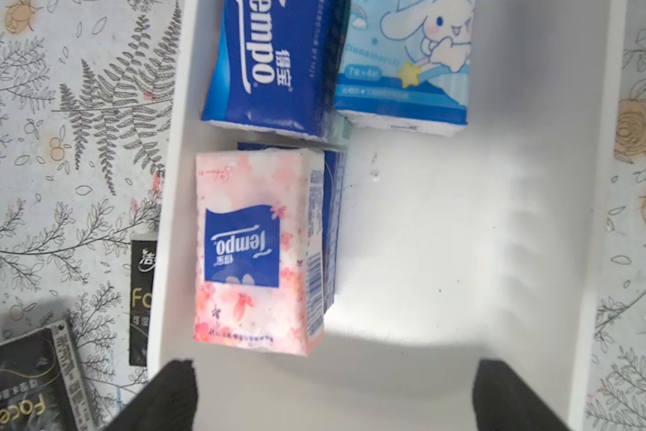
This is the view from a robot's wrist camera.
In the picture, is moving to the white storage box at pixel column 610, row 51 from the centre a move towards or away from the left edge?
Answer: away from
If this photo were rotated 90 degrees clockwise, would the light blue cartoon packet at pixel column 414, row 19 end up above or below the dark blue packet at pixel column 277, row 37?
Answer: below
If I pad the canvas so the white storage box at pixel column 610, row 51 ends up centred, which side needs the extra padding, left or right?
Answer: right
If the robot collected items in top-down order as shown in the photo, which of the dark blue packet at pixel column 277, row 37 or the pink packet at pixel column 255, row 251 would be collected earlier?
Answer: the dark blue packet
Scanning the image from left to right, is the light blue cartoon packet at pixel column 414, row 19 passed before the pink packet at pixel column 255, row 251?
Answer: no
